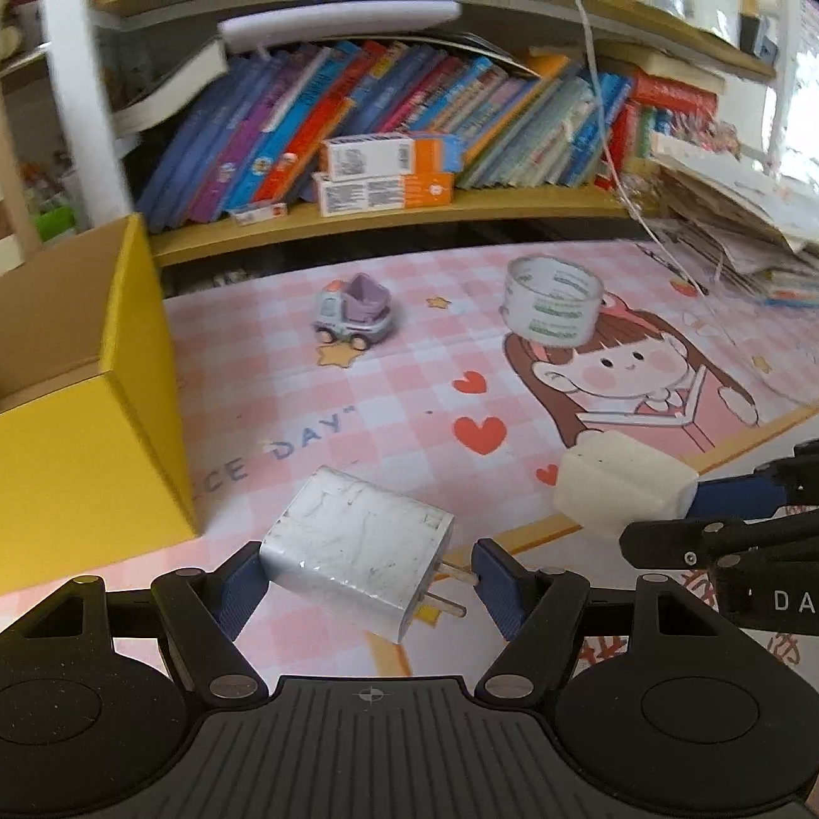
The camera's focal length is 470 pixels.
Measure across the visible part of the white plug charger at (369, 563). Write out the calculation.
Physical span ≈ 4.3 cm
Endpoints: (342, 617), (404, 495)
Span in pixels = √((404 - 342)² + (617 - 495)²) = 137 px
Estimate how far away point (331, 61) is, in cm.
38.0
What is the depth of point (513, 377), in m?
0.33
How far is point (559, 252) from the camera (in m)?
0.48
